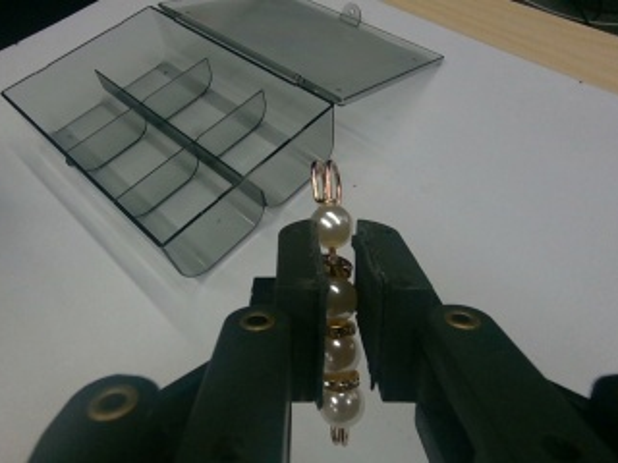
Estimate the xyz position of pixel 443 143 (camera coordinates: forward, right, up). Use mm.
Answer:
(270, 86, 56)

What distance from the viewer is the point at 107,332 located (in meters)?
0.217

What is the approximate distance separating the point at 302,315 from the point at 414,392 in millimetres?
25

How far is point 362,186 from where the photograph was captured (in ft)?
0.840

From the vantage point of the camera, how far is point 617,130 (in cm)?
26.5

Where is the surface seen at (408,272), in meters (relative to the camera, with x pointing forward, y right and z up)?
(0.080, 0.019, -0.008)

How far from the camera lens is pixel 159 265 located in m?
0.236

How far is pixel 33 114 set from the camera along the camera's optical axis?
0.284 metres

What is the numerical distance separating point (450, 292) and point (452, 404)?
16.4cm

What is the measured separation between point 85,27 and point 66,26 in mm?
21

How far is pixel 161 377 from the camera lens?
0.202 meters

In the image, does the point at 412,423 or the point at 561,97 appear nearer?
the point at 412,423

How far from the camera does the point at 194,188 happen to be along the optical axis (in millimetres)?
264

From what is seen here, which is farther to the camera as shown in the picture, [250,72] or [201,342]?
[250,72]

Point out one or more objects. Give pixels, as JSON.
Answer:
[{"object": "pearl-and-gold pin", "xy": [331, 280]}]

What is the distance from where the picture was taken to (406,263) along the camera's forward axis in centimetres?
8.3

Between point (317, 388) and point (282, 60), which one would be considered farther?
point (282, 60)

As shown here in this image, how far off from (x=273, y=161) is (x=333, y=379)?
14.9cm
